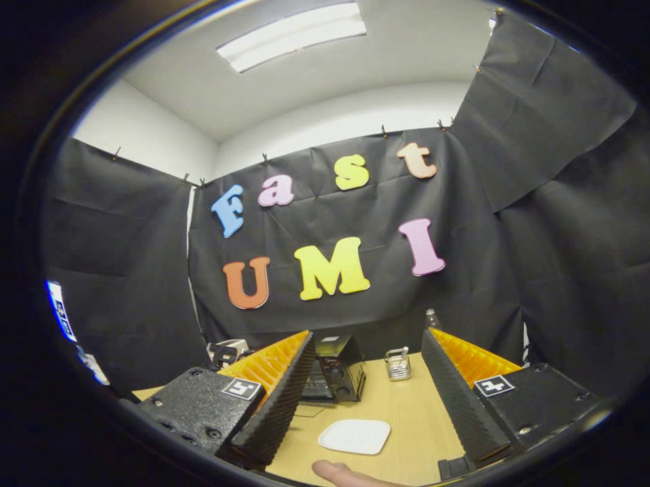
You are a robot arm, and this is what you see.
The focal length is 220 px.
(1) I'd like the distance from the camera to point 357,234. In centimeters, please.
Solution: 112.9 centimetres
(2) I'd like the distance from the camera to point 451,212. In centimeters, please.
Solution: 99.0 centimetres
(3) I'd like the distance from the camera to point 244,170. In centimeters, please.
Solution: 152.7 centimetres
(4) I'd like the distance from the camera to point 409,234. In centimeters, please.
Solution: 101.7 centimetres
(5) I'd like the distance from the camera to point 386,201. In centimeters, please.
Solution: 112.9 centimetres
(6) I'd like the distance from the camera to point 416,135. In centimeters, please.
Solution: 124.9 centimetres
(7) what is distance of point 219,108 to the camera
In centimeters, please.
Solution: 208.1 centimetres
